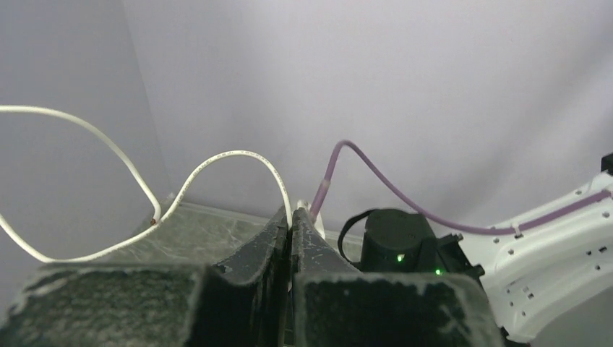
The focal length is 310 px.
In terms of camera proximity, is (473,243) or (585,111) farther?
(585,111)

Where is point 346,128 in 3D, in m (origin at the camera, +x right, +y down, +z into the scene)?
(0.086, -0.099, 0.657)

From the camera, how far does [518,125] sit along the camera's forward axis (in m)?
0.578

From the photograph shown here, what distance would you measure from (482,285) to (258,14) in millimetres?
546

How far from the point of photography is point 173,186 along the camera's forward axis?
2.873 feet

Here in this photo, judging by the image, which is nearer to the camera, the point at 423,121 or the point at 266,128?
the point at 423,121

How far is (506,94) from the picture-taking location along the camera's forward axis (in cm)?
55.2

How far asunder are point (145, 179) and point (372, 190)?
0.556 metres

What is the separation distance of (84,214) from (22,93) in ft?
0.809

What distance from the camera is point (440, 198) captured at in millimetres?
709

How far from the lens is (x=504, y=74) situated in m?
0.533

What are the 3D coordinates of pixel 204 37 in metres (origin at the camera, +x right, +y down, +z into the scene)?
(-0.199, -0.270, 0.608)

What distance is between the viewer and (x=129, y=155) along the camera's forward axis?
0.701 m

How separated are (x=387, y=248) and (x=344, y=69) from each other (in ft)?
1.295

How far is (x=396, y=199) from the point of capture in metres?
0.737

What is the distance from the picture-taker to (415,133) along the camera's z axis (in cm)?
63.0

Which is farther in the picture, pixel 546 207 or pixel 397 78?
pixel 397 78

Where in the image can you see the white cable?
(232, 152)
